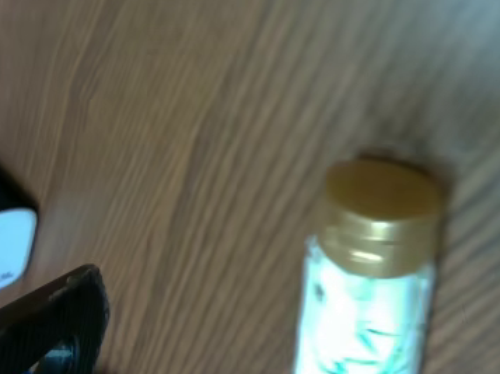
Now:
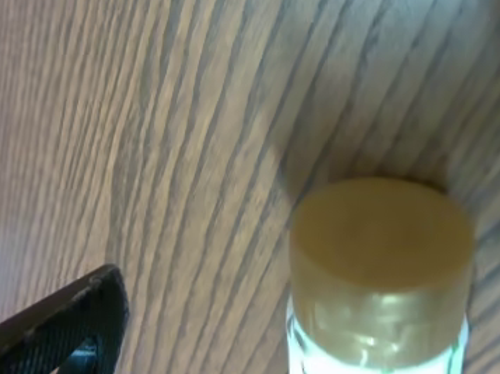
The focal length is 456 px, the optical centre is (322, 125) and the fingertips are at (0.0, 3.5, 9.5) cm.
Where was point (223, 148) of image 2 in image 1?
[277, 133]
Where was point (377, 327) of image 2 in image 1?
[368, 244]
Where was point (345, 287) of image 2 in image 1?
[348, 216]
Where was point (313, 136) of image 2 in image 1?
[344, 127]
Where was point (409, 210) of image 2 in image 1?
[400, 181]
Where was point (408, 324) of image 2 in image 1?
[386, 244]
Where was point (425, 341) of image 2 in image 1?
[396, 258]
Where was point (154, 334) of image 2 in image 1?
[202, 274]
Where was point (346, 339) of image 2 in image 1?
[347, 253]
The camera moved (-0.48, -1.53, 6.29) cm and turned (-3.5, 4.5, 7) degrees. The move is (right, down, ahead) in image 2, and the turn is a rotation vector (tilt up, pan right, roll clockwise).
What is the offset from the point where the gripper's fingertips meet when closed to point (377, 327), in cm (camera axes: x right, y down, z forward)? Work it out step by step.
In image 1: (368, 244)
Lens distortion: small
With the camera's turn undone = (368, 244) rotated by (3.5, -4.5, -7) degrees = (344, 210)
Parallax in y = 210 - 327 = -117 px
Pixels from centre = 210 - 125 = 85 px
Depth = (focal length * move down - pixels from centre * move ahead) / parallax = (456 * (-1.53) - 85 * 6.29) / (-117) = (-697.68 - 534.65) / (-117) = -1232.33 / (-117) = 10.5 cm
Right of the camera = (x - centre x) * depth / focal length = (377 - 322) * 10.5 / 456 = 1.3 cm
Down from the camera = (y - centre y) * depth / focal length = (327 - 125) * 10.5 / 456 = 4.7 cm
From the fingertips = (right, down, depth) - fingertips = (1.3, 4.7, 10.5) - (0.0, 3.5, 9.5) = (1.3, 1.2, 1.0) cm
Between the fingers? maybe
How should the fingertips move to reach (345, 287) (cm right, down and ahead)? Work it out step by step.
In image 1: (348, 216)
Lens distortion: small
With the camera's turn undone = (348, 216) rotated by (3.5, -4.5, -7) degrees = (321, 186)
Parallax in y = 186 - 287 = -101 px
Pixels from centre = 186 - 125 = 61 px
Depth = (focal length * move down - pixels from centre * move ahead) / parallax = (456 * (-1.53) - 61 * 6.29) / (-101) = (-697.68 - 383.69) / (-101) = -1081.37 / (-101) = 10.7 cm
Right of the camera = (x - centre x) * depth / focal length = (345 - 322) * 10.7 / 456 = 0.5 cm
Down from the camera = (y - centre y) * depth / focal length = (287 - 125) * 10.7 / 456 = 3.8 cm
From the fingertips = (right, down, depth) - fingertips = (0.5, 3.8, 10.7) - (0.0, 3.5, 9.5) = (0.5, 0.3, 1.2) cm
Between the fingers? maybe
